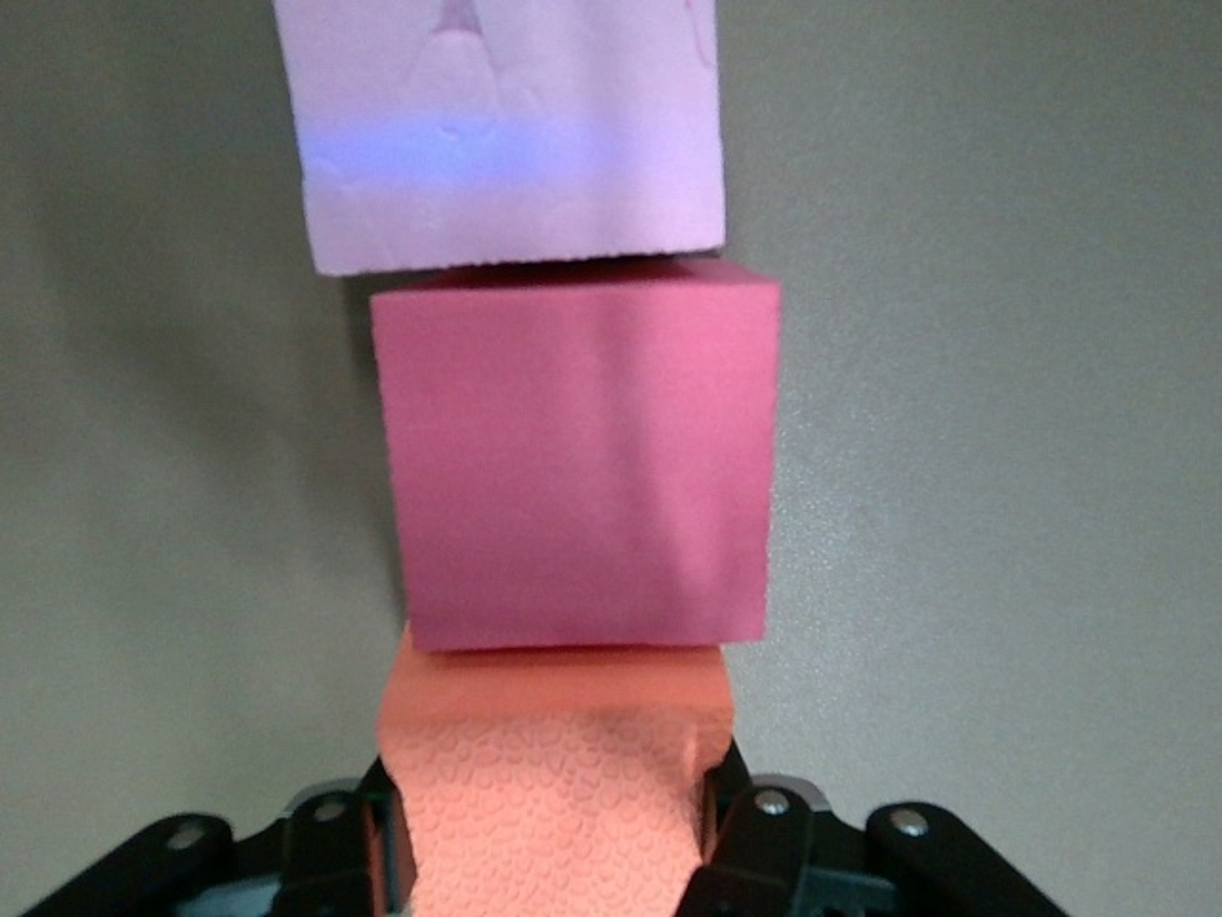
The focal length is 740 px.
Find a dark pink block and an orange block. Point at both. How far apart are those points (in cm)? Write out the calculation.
Dark pink block: pixel (579, 409), depth ≈ 11.0 cm
Orange block: pixel (548, 768), depth ≈ 12.0 cm
Difference across the image ≈ 5.8 cm
Depth difference = 12.0 − 11.0 = 1.0 cm
Distance = √(difference across the image² + depth difference²) = √(5.8² + 1.0²) = 5.9 cm
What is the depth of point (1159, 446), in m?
0.174
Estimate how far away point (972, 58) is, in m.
0.149
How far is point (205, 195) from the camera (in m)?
0.157
